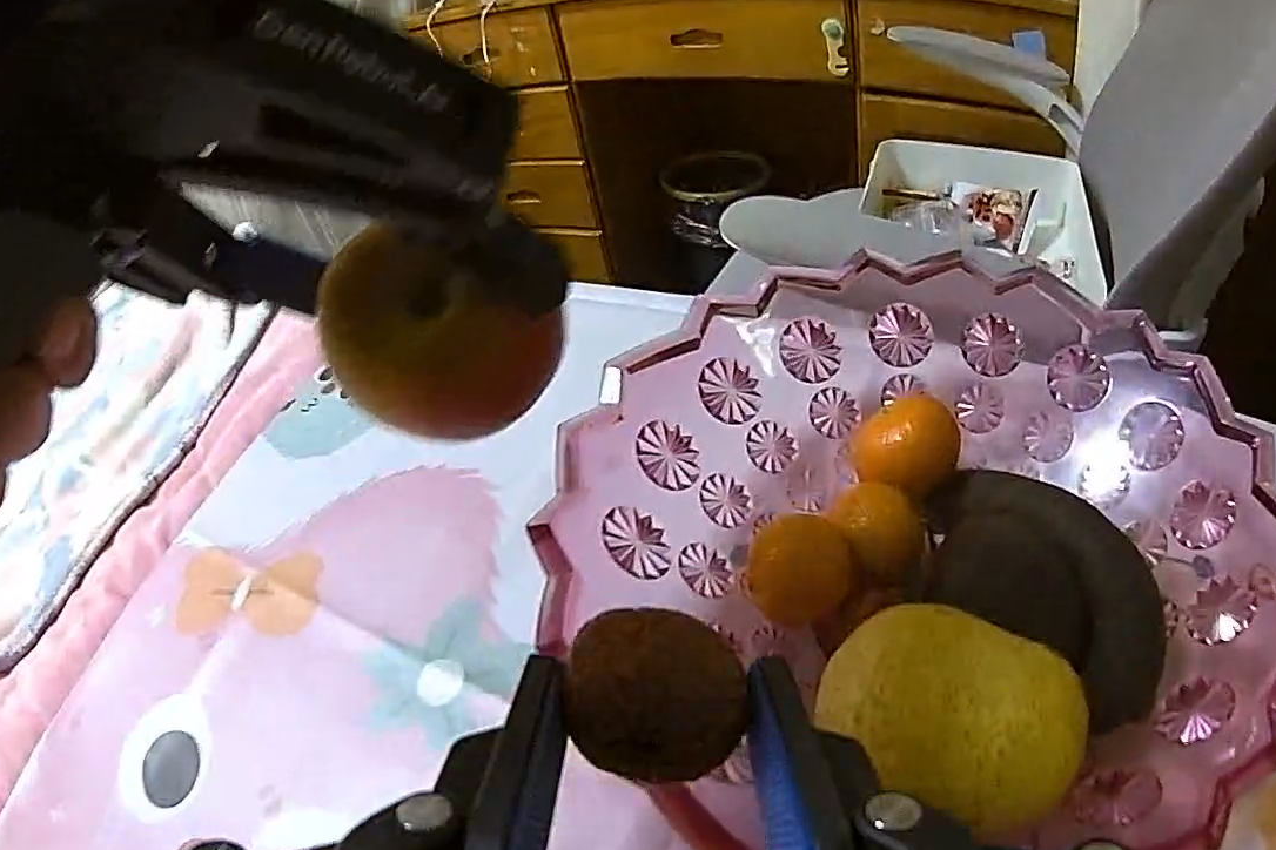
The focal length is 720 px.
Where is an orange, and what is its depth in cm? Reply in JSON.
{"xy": [799, 572], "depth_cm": 23.8}
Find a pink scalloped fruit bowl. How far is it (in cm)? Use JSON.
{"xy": [733, 418], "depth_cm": 29.4}
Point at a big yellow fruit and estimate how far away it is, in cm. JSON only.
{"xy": [968, 715], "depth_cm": 14.2}
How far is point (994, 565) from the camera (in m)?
0.213
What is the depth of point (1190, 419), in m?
0.228
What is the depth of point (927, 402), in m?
0.265
